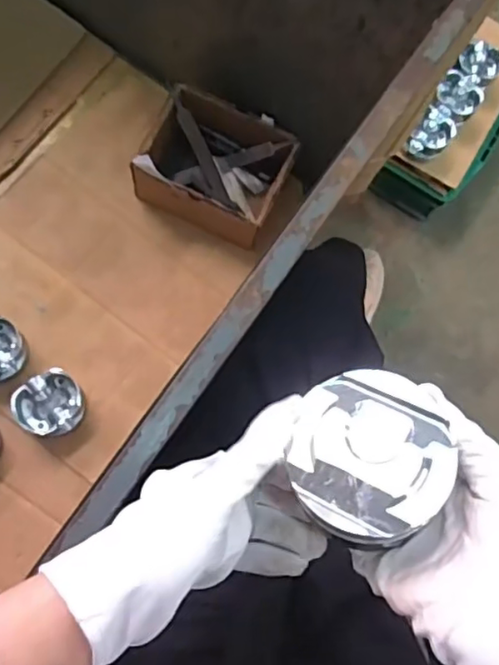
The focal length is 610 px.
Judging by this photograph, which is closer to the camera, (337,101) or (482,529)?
(482,529)

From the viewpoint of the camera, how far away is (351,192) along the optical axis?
1147 mm

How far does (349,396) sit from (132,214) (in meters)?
0.640

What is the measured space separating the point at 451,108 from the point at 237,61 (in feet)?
1.412

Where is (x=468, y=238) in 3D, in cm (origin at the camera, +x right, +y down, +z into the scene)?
(42.7, -18.2, 118.7)

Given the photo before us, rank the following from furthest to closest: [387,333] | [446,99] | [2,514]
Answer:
[387,333], [446,99], [2,514]

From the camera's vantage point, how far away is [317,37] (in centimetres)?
66.7

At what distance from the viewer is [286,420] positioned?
0.308m

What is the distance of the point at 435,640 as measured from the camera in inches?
11.22

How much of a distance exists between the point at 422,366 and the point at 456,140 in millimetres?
399

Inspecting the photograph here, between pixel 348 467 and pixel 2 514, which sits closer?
pixel 348 467

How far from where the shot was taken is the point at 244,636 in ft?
1.297

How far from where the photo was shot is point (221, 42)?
786mm

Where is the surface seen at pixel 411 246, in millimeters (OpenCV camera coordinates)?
(309, -165, 1164)

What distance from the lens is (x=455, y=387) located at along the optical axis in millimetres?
1104

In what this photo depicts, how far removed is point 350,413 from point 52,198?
69.5 cm

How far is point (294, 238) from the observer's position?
41.7 cm

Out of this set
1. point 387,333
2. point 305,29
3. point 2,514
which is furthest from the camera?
point 387,333

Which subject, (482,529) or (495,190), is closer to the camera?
(482,529)

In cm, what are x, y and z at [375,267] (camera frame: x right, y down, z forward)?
(20.9, -10.7, 100.9)

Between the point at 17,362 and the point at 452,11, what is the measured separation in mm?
642

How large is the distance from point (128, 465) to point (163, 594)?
0.120 meters

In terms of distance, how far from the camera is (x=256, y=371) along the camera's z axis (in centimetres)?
47.3
